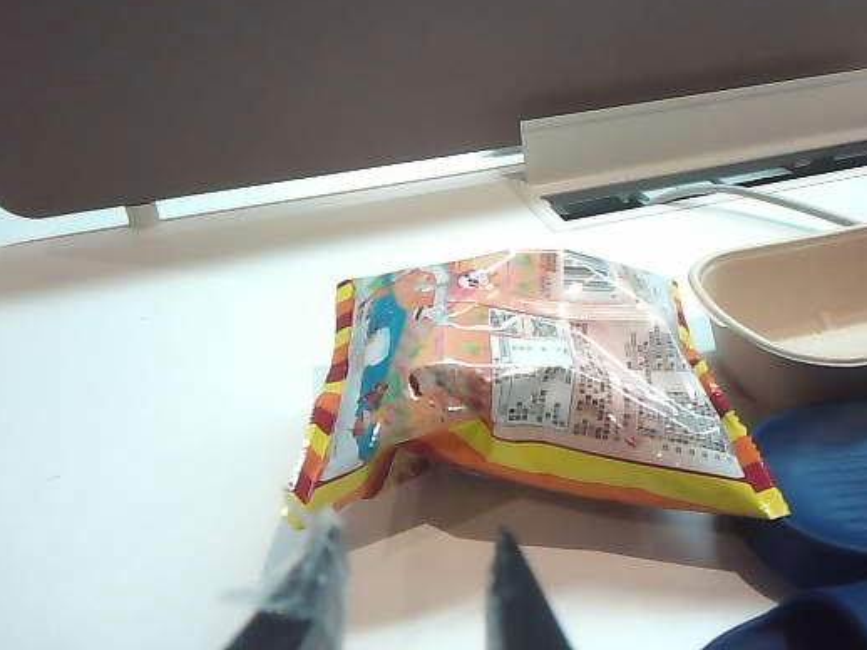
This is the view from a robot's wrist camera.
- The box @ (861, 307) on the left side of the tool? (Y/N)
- N.
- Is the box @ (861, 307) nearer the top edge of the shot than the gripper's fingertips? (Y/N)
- Y.
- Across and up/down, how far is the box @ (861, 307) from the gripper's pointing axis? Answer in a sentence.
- The sideways and vertical offset from the gripper's axis to the box @ (861, 307) is 22 centimetres to the right and 16 centimetres down.
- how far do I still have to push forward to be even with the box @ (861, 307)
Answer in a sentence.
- The fingertips would draw level with the box @ (861, 307) after a forward move of 30 centimetres.
